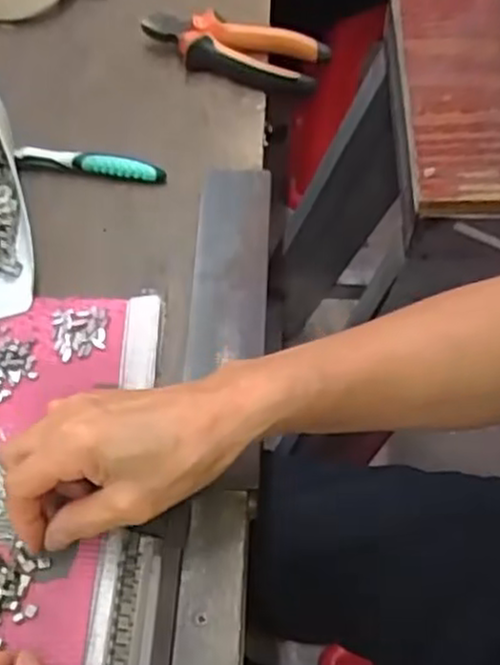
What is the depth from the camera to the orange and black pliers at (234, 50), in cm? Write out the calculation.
Opposite edges: (139, 25), (322, 67)
True size across the view ≈ 15.1 cm
Size in pixels = √((322 - 139)² + (67 - 25)²) = 188 px
Focal length ≈ 730 px
Depth = focal length · true size / size in pixels = 730 · 15.1 / 188 = 58.6 cm
